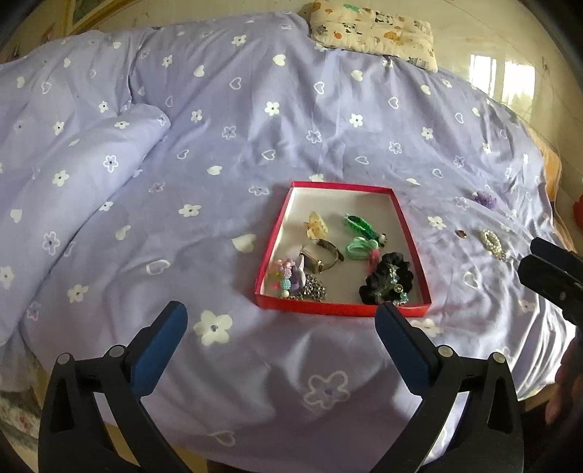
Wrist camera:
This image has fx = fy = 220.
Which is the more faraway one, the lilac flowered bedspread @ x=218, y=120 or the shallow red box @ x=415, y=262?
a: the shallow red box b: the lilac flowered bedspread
b
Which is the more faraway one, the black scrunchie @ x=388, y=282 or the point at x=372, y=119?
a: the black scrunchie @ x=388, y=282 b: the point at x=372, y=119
b
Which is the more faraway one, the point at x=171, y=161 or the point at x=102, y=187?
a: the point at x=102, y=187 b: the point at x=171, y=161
b
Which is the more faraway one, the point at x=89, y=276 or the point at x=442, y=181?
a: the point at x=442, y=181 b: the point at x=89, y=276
a
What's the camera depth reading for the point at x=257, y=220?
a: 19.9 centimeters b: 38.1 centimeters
b
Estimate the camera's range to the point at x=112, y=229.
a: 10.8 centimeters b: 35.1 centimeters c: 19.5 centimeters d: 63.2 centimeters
b
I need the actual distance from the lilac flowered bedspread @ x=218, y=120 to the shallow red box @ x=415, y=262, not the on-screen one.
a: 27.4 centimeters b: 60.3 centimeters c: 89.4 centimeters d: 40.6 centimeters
b
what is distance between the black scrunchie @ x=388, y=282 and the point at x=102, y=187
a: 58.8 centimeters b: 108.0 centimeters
a
